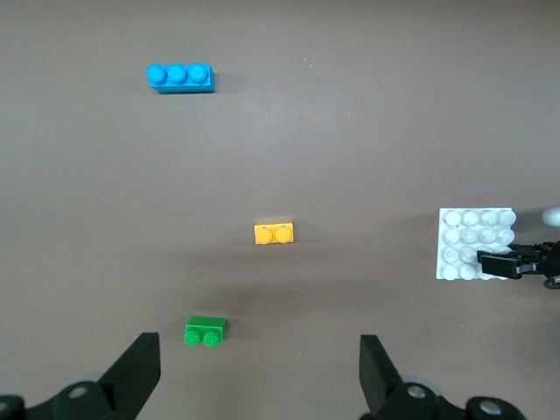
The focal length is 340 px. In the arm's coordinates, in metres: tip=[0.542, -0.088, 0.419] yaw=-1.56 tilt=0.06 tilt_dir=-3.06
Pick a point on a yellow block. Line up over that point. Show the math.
Yellow block: at (278, 232)
Spot straight below the gripper: (275, 213)
Gap right in the picture: about 0.004 m
Gap up in the picture: about -0.023 m
Picture right, in the arm's axes = (cos(yaw), sin(yaw)) = (cos(-1.56), sin(-1.56)) = (0.011, -1.000)
Picture up, in the arm's axes = (-sin(yaw), cos(yaw)) = (1.000, 0.011)
Move = gap right * picture right + gap up * picture up = 0.004 * (0.011, -1.000) + (-0.023) * (1.000, 0.011) = (-0.023, -0.004) m
Target = tip + move = (0.542, -0.088) + (-0.023, -0.004) = (0.519, -0.092) m
Distance to move = sqrt((-0.023)^2 + (-0.004)^2) = 0.023 m
Already lined up (within 0.02 m)? 0.023 >= 0.02, so no
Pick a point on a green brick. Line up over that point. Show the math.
Green brick: at (206, 330)
Spot straight below the gripper: (275, 213)
Gap right in the picture: about -0.119 m
Gap up in the picture: about -0.187 m
Picture right, in the arm's axes = (cos(yaw), sin(yaw)) = (cos(-1.56), sin(-1.56)) = (0.011, -1.000)
Picture up, in the arm's axes = (-sin(yaw), cos(yaw)) = (1.000, 0.011)
Move = gap right * picture right + gap up * picture up = -0.119 * (0.011, -1.000) + (-0.187) * (1.000, 0.011) = (-0.188, 0.117) m
Target = tip + move = (0.542, -0.088) + (-0.188, 0.117) = (0.354, 0.029) m
Distance to move = sqrt((-0.188)^2 + 0.117^2) = 0.221 m
Already lined up (within 0.02 m)? 0.221 >= 0.02, so no
